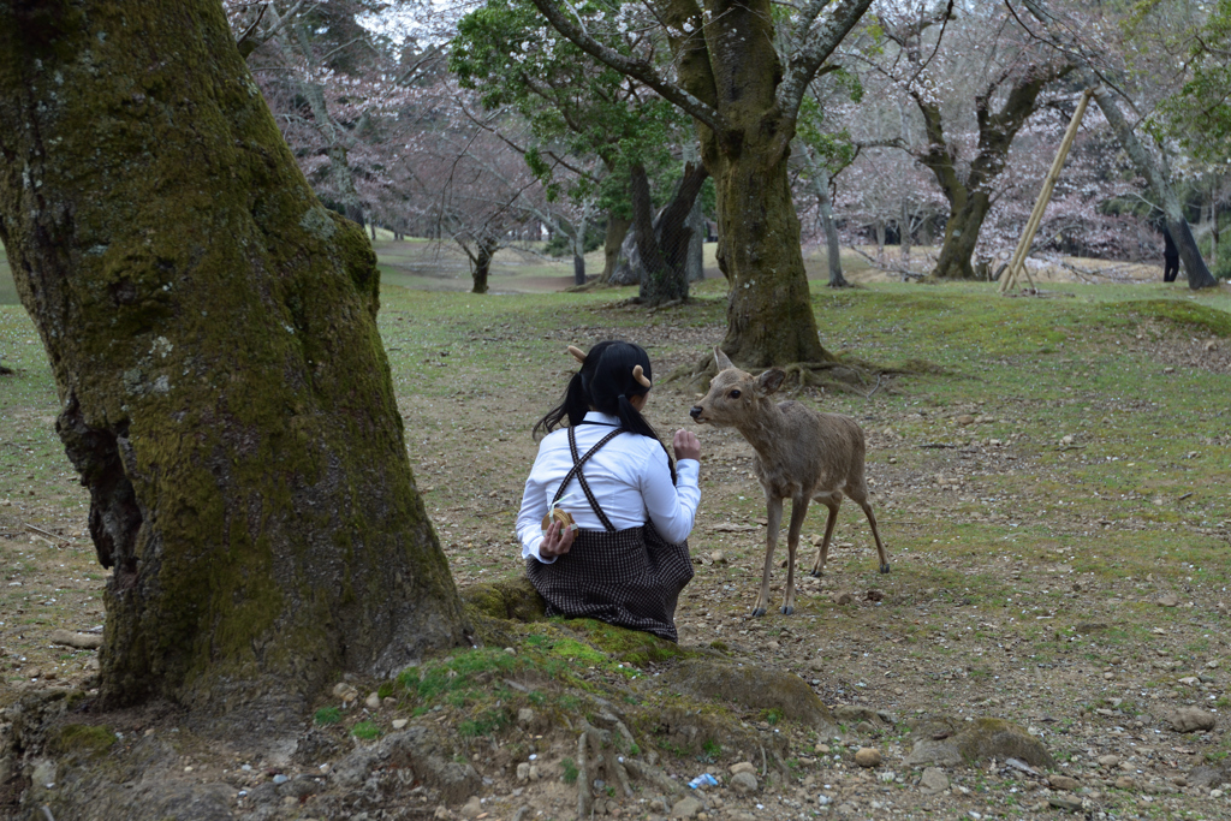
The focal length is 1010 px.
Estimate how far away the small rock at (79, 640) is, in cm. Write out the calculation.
Edge pixels: (50, 636), (102, 643)
Physical span ≈ 24.4 cm
Span in the image = √((102 − 50)² + (643 − 636)²) = 52 px
Depth = focal length × physical span / span in the image = 1010 × 24.4 / 52 = 473.9 cm
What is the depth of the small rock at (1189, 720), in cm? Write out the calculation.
Edge pixels: (1169, 721), (1215, 717)
Physical span ≈ 19.0 cm
Span in the image = √((1215 − 1169)² + (721 − 717)²) = 46 px
Depth = focal length × physical span / span in the image = 1010 × 19.0 / 46 = 417.2 cm
